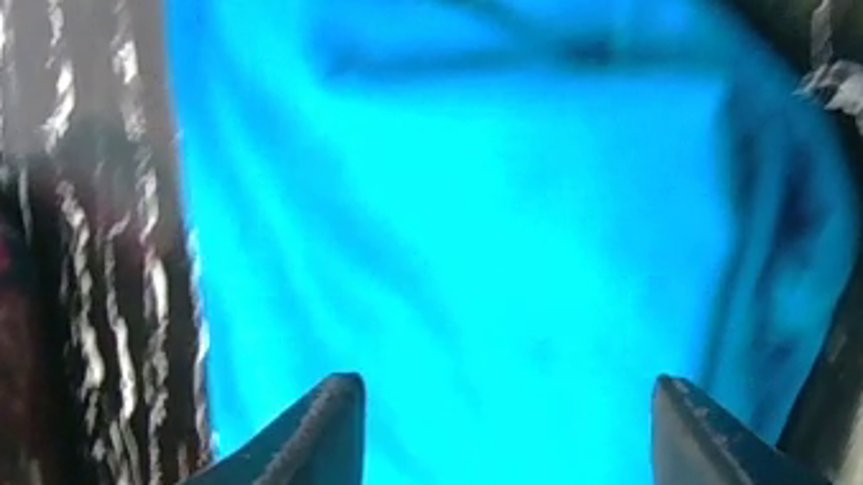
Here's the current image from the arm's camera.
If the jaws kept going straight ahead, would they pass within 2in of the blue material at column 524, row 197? Yes.
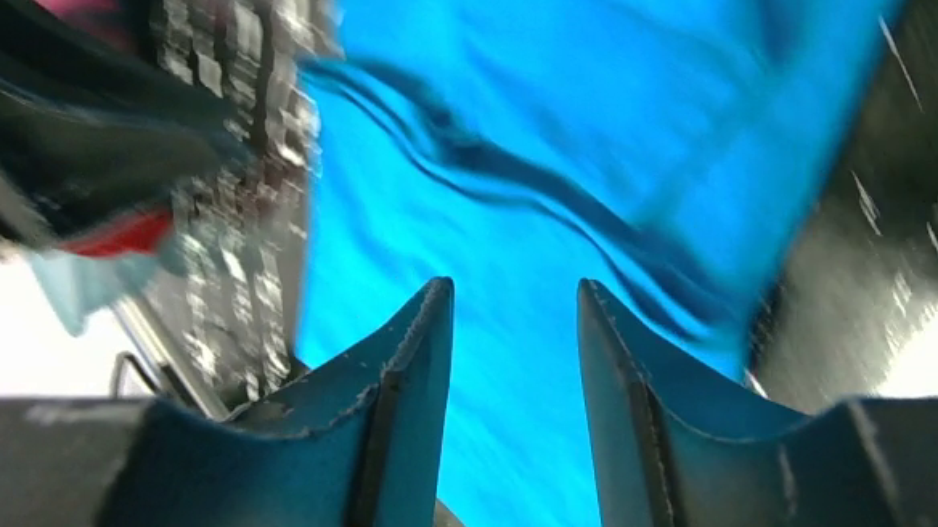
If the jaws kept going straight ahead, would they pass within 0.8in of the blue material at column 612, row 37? No.
